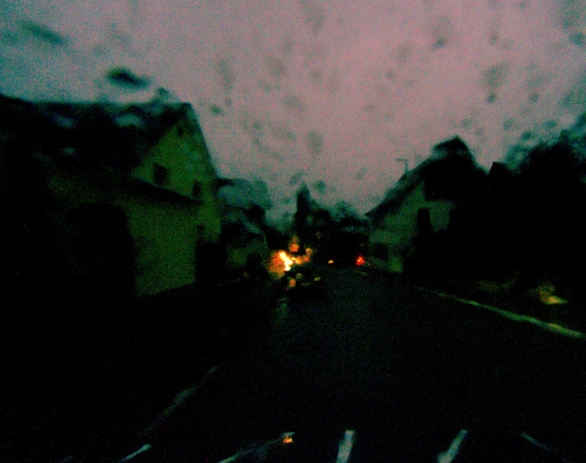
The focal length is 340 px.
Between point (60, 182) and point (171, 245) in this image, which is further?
point (171, 245)

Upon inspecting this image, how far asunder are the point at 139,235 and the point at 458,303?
10334 millimetres

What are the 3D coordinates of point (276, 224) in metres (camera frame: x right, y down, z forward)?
(-1.78, -0.86, 43.83)

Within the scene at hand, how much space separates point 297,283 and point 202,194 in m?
8.15

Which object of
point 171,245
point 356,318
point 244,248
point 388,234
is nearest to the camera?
point 356,318

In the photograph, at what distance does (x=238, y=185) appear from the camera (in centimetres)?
3727

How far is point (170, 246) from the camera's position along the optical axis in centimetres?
1231

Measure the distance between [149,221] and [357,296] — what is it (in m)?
8.19

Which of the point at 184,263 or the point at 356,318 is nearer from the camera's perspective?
the point at 356,318

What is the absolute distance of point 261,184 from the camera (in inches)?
1513

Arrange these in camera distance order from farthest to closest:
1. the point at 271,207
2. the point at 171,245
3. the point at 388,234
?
the point at 271,207, the point at 388,234, the point at 171,245

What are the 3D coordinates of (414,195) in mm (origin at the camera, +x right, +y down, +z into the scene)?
(9196, -2708, 24451)

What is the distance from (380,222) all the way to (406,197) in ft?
39.4

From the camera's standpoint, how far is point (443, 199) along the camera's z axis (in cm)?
2419

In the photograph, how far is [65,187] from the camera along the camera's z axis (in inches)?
302

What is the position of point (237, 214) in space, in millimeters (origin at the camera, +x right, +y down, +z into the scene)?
(-3927, -1233, 26313)

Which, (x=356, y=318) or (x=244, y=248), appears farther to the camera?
(x=244, y=248)

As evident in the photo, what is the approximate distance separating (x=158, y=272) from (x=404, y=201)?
18512mm

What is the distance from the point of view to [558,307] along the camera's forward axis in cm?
870

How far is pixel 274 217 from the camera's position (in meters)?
44.1

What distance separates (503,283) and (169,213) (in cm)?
1185

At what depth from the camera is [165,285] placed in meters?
11.9

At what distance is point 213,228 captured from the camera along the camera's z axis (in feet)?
69.1
